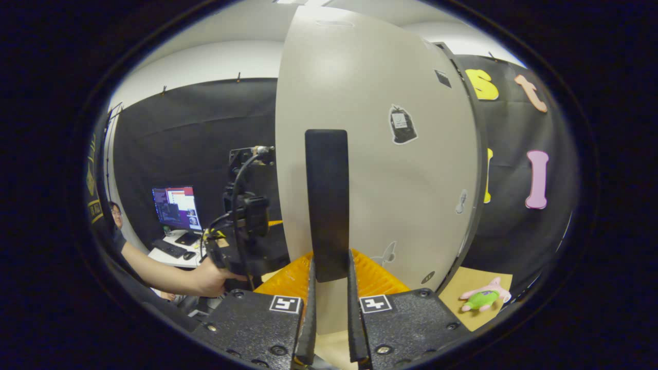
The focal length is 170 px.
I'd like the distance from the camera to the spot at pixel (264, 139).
~115.8 centimetres
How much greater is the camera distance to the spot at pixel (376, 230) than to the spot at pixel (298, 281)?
~7.5 centimetres
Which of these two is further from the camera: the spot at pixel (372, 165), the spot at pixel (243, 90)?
the spot at pixel (243, 90)
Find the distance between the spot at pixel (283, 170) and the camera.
~12.1 centimetres
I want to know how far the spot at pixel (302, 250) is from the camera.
~13.2 centimetres
